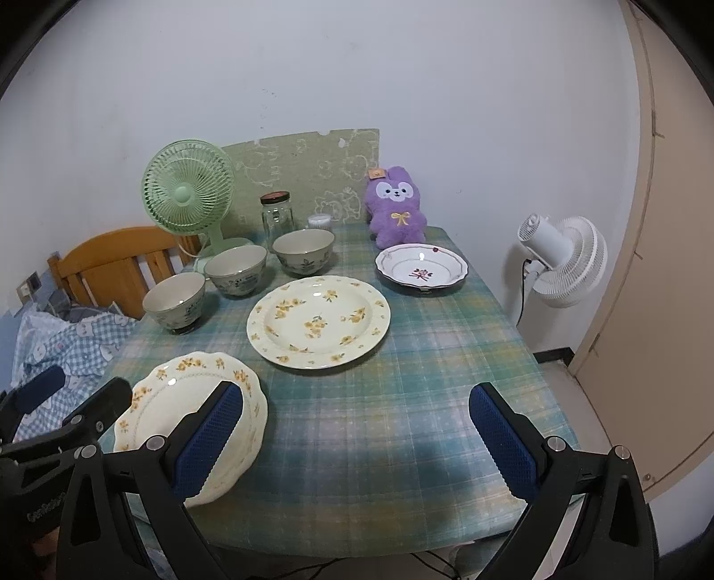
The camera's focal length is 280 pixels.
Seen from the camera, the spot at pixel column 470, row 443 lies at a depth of 9.8 inches.
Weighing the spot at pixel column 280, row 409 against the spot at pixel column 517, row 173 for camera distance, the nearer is the spot at pixel column 280, row 409.
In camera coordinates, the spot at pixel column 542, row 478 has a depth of 2.1 inches.
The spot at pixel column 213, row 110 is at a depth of 20.8 inches.
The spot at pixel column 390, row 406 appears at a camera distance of 11.8 inches.
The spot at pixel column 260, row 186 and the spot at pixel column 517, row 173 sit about 29.6 inches from each other.
